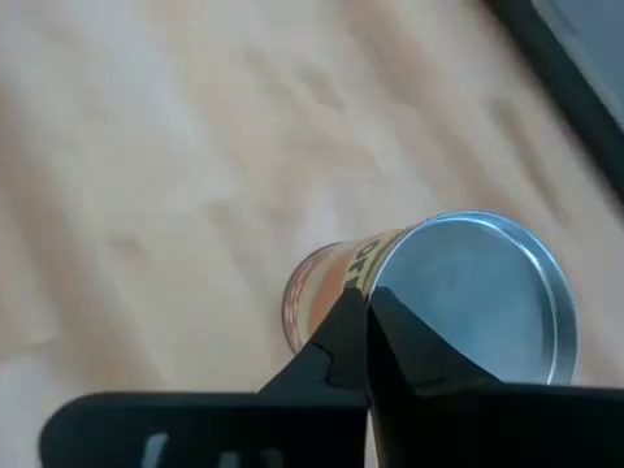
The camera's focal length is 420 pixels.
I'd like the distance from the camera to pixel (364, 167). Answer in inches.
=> Close to 11.0 inches.
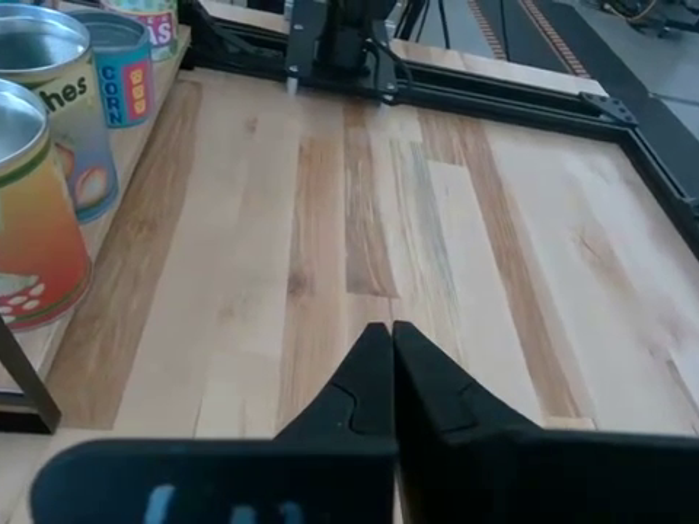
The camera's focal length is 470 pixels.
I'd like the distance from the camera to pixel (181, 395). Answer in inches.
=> Close to 10.7 inches.
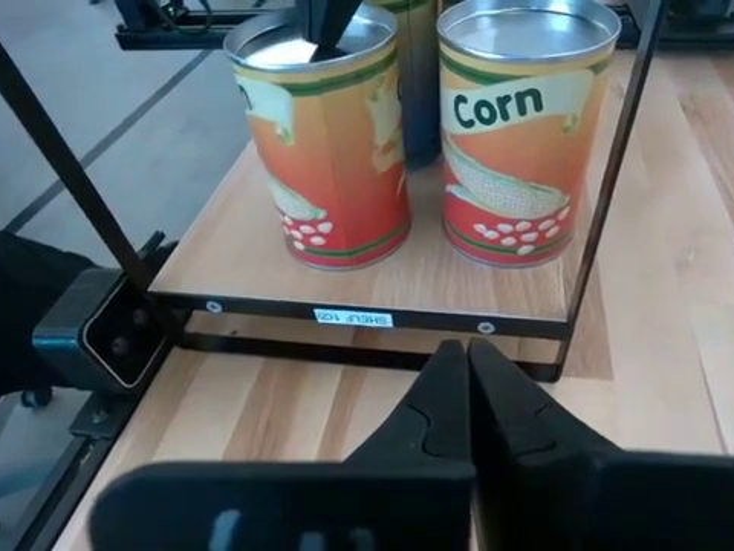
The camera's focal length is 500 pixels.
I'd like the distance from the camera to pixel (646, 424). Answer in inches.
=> Close to 8.4 inches.
